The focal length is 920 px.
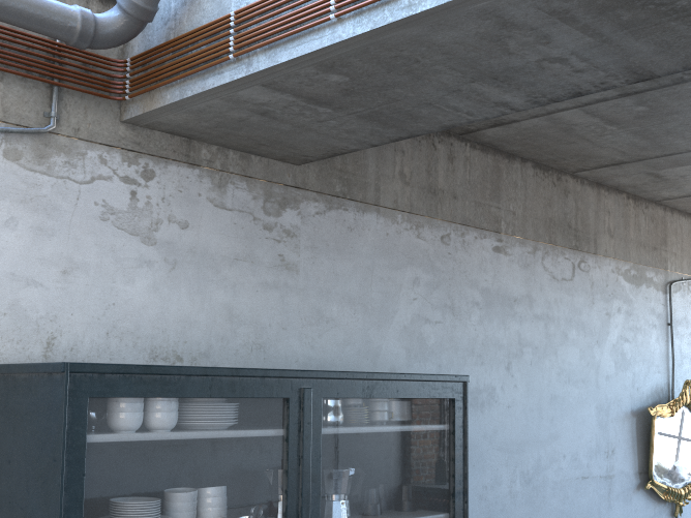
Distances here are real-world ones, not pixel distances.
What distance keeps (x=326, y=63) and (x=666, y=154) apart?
3804 mm

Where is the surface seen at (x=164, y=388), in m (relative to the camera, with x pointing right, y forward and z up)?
(-0.71, 3.62, -0.51)

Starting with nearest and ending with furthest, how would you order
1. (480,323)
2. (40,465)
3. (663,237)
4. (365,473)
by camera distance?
(40,465), (365,473), (480,323), (663,237)

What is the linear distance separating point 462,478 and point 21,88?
2.90m

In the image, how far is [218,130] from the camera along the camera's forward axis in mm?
4395

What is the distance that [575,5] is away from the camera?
2919 mm

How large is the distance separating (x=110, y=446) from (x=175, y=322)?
40.0 inches

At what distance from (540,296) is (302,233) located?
2.32 metres

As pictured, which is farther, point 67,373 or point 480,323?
point 480,323

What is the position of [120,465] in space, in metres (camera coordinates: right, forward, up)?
(-0.85, 3.47, -0.78)

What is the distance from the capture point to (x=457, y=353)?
587cm

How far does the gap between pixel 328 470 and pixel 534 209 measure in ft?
10.3

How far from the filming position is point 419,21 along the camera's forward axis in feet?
10.1

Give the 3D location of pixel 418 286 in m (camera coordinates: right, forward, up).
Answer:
(0.45, 5.66, -0.17)

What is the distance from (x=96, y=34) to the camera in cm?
389

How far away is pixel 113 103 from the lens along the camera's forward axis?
14.0ft

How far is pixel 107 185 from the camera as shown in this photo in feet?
13.8

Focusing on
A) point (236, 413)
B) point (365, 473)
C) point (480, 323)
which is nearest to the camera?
point (236, 413)

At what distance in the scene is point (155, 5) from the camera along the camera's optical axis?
155 inches

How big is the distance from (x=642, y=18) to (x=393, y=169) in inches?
106

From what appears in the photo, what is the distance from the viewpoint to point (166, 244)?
439cm

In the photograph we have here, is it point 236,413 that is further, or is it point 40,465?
point 236,413

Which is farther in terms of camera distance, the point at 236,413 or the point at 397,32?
the point at 236,413
